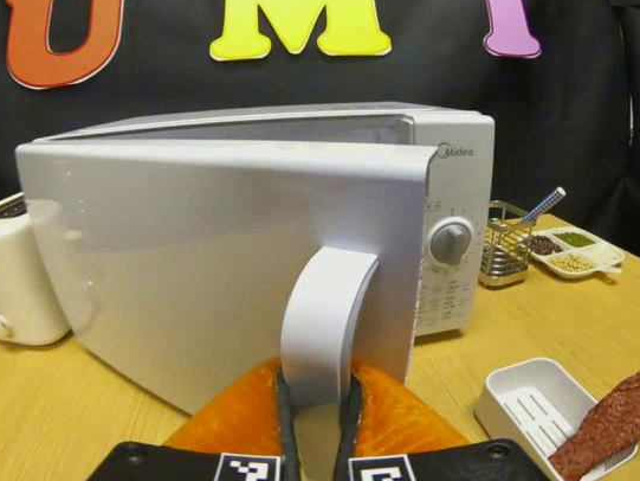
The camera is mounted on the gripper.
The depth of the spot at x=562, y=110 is 70 centimeters.
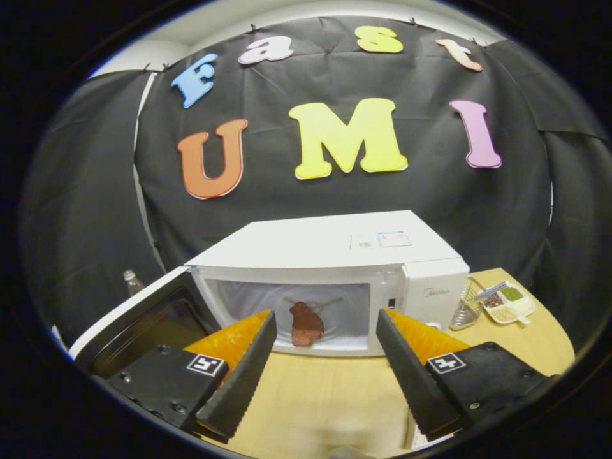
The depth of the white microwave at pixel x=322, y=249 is 28 centimeters.
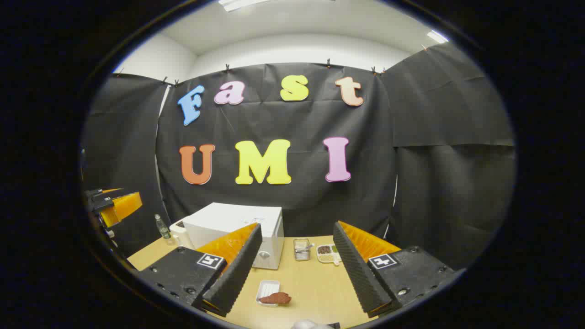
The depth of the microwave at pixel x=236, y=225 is 50 centimeters.
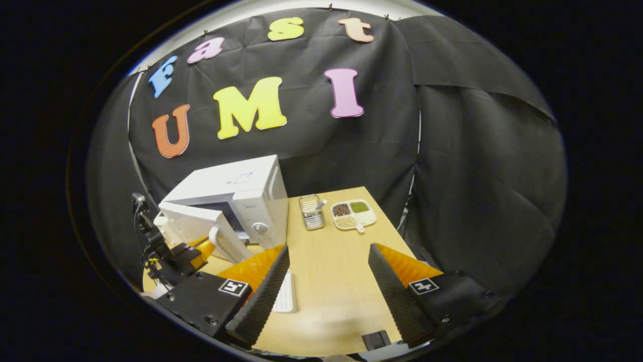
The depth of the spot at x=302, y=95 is 63 centimeters.
